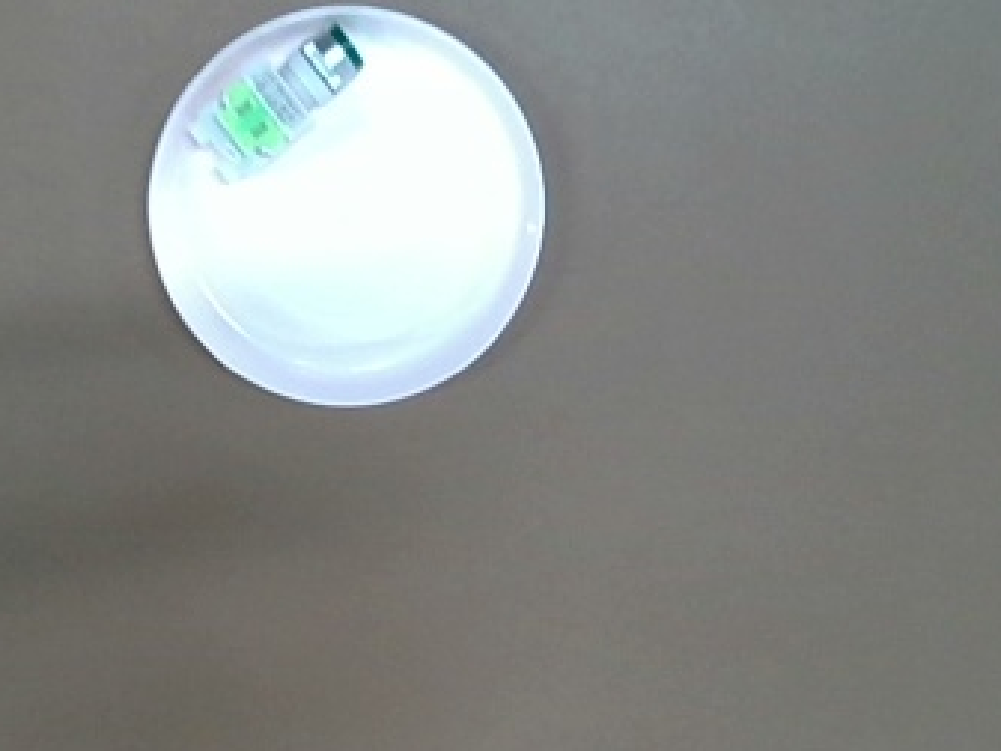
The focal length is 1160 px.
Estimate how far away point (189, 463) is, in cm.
57.9
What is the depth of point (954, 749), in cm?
59.8
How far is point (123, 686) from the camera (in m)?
0.606
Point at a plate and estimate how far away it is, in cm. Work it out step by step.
Pixel: (347, 275)
Edges: (347, 7), (347, 406)
Apparent size = 406 − 7 = 399 px
Real size ≈ 18.5 cm
Depth = focal length × real size / apparent size = 1160 × 18.5 / 399 = 53.8 cm
